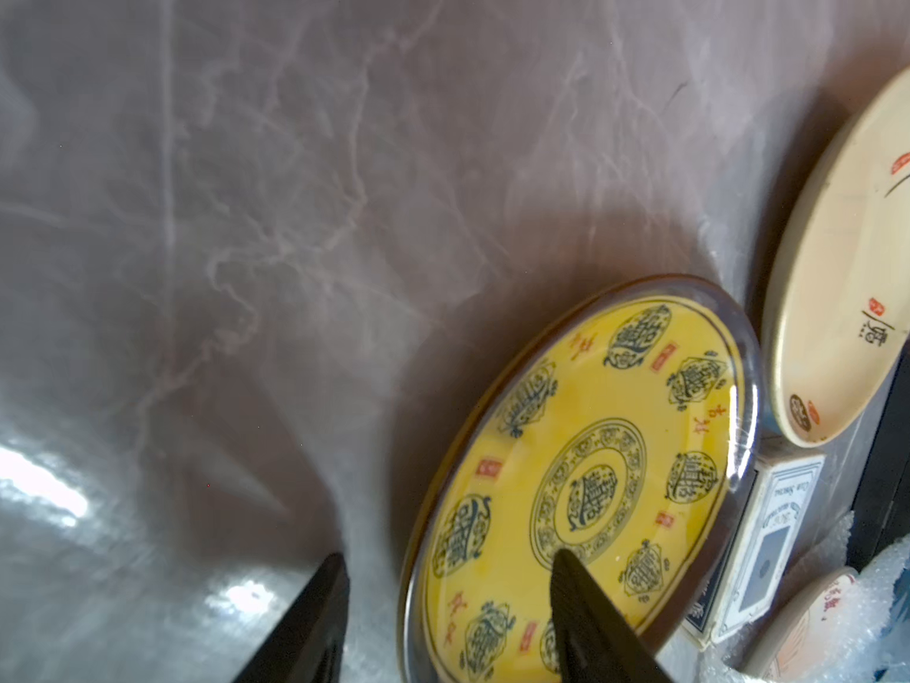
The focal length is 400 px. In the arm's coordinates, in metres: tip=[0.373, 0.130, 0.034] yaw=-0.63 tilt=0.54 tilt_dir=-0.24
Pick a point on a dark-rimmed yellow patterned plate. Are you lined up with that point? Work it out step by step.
Dark-rimmed yellow patterned plate: at (586, 466)
Going straight down, the gripper lands at: (436, 546)
Error right in the image ≈ 0.058 m
Error up in the image ≈ 0.002 m
Image right, in the arm's axes = (cos(yaw), sin(yaw)) = (cos(-0.63), sin(-0.63)) = (0.808, -0.589)
Image up, in the arm's axes = (-sin(yaw), cos(yaw)) = (0.589, 0.808)
Move = error right * image right + error up * image up = 0.058 * (0.808, -0.589) + 0.002 * (0.589, 0.808) = (0.048, -0.033) m
Goal = tip + move = (0.373, 0.130) + (0.048, -0.033) = (0.421, 0.097) m
Length of the move = sqrt(0.048^2 + (-0.033)^2) = 0.058 m
Lined up (within 0.02 m)? 0.058 >= 0.02, so no
